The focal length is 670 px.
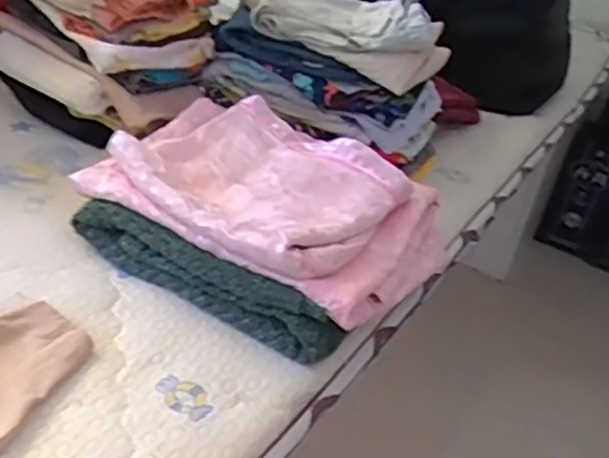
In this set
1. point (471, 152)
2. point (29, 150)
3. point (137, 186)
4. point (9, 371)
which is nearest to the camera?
point (9, 371)

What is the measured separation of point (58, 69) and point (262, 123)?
28.3cm

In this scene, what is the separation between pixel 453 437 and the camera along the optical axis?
1516 millimetres

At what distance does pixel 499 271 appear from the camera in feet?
5.456

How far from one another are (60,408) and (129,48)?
455 millimetres

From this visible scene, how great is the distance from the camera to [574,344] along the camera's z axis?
1548 millimetres

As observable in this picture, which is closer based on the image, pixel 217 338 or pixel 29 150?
pixel 217 338

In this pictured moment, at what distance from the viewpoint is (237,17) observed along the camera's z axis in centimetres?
85.1

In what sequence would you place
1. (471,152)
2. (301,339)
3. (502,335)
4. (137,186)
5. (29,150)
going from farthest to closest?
(502,335), (471,152), (29,150), (137,186), (301,339)

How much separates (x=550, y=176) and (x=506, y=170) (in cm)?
65.4

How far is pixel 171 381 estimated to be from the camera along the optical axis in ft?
1.793

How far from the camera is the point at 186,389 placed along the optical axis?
540mm

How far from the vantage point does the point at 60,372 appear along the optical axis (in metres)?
0.525

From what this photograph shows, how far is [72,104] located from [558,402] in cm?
114.6

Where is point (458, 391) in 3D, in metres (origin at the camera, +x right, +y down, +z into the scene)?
(0.339, 0.360, 1.511)

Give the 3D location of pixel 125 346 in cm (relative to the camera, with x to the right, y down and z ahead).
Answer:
(-15.3, 10.1, 57.2)

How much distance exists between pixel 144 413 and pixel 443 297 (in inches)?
44.39

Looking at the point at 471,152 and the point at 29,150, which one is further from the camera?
the point at 471,152

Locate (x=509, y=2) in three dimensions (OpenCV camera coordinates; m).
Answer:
(0.338, -0.375, 1.137)

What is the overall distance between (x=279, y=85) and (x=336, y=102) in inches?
3.02

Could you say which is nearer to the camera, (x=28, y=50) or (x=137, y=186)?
(x=137, y=186)

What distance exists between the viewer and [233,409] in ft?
1.749

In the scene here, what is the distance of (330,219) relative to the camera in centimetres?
63.5
